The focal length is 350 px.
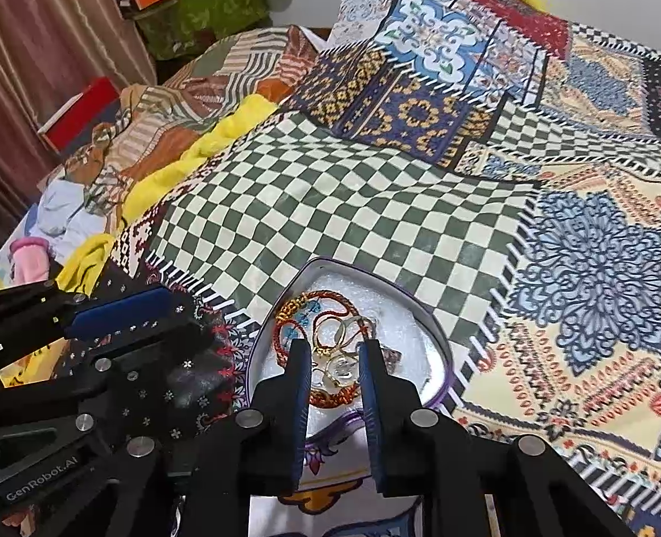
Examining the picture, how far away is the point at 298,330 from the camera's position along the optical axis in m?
0.187

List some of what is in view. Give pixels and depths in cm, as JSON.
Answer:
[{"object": "tray", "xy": [420, 344], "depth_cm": 16.4}]

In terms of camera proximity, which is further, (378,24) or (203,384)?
(378,24)

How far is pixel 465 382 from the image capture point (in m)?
0.171

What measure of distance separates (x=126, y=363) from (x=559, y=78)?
54.1 cm

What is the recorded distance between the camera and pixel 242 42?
82.5 cm

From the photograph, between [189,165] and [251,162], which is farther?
[189,165]

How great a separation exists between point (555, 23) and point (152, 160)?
0.795 m

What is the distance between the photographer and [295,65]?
754mm

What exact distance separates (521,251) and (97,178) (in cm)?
75.7

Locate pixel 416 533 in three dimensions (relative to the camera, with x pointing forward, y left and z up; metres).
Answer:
(0.111, -0.035, -0.109)

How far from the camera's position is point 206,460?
0.064 metres

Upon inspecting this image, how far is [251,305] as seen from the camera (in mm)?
222

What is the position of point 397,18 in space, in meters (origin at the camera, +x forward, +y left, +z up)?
(0.342, -0.081, 0.302)

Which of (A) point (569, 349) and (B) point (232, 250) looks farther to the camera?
(B) point (232, 250)

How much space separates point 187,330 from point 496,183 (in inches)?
9.50

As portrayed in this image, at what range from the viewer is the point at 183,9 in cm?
98.9

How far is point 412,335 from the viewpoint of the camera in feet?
0.550
